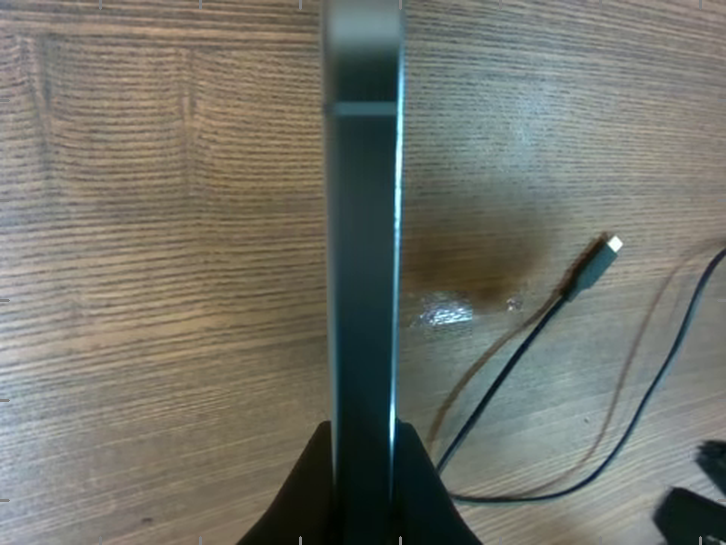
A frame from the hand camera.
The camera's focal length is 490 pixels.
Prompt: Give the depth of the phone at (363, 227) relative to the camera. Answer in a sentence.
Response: Its depth is about 0.055 metres.

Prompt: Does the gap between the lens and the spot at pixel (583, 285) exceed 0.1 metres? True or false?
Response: True.

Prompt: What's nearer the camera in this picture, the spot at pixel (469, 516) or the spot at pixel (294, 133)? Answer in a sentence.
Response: The closer one is the spot at pixel (294, 133).

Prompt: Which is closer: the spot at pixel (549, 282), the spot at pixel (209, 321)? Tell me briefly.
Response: Going with the spot at pixel (209, 321).

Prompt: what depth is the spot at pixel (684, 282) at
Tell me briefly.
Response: Close to 0.297 metres.

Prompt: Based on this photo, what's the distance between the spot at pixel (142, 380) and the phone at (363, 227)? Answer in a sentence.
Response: That's roughly 0.150 metres.

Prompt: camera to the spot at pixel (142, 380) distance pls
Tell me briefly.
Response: 0.176 metres from the camera.

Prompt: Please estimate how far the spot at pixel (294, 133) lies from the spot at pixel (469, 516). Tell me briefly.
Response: Close to 0.262 metres.

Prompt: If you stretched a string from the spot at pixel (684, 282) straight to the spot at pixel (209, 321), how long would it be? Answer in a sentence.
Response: That's roughly 0.281 metres.

